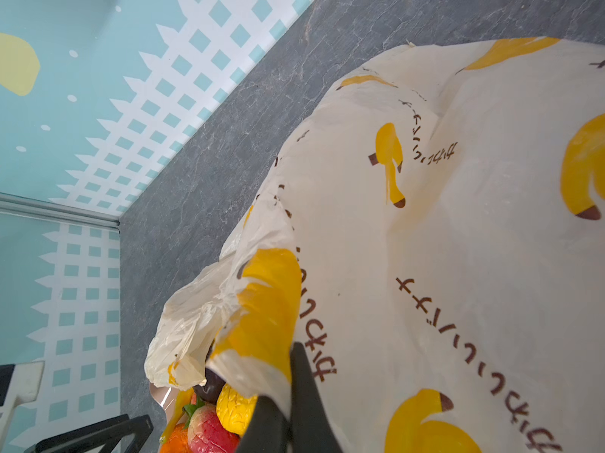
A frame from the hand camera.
What distance is point (85, 132) from the camera at? No need to be exact.

53cm.

From the camera's point of view, is point (277, 147) more than 20cm away? Yes or no?

Yes.

Quick check: how far is point (277, 147) from point (313, 369)? No need to be exact.

36cm.

How far is point (143, 196) from me, looking through this camera? No need to be exact.

67cm.

